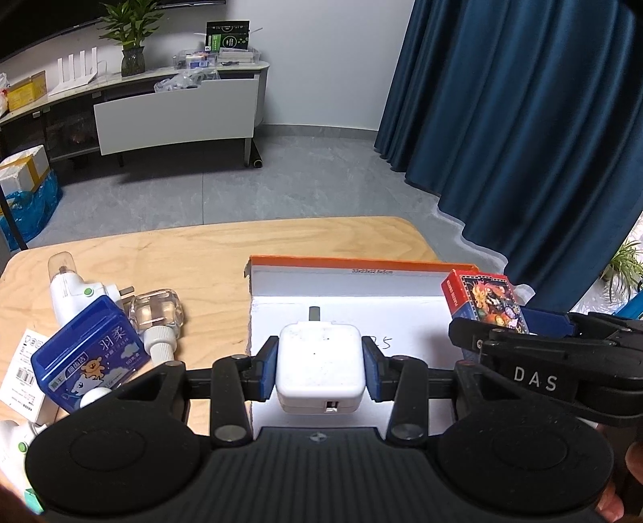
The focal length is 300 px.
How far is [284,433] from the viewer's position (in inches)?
2.38

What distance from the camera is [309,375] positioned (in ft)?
0.397

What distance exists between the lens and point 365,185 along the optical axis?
1289mm

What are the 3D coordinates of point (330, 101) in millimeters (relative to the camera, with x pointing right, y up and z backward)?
(57, 942, -1438)

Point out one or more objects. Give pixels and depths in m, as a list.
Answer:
- orange tray (362, 264): 0.269 m
- white charger (320, 372): 0.122 m

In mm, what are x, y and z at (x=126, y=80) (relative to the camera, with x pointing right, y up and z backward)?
(-731, 733, -773)

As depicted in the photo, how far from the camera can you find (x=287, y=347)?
0.130 meters

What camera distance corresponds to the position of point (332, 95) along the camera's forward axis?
1.410 m

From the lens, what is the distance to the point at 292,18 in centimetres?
103.0

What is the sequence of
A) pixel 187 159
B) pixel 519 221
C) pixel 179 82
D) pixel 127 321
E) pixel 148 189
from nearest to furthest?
pixel 127 321 → pixel 179 82 → pixel 519 221 → pixel 148 189 → pixel 187 159

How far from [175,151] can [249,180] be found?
470mm

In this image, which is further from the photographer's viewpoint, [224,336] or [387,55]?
[387,55]

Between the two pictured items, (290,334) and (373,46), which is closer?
(290,334)

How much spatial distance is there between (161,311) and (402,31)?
1.704 meters

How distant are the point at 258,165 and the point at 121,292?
3.729ft

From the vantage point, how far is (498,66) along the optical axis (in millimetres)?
753

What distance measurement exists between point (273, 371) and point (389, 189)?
1301mm

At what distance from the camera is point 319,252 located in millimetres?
340
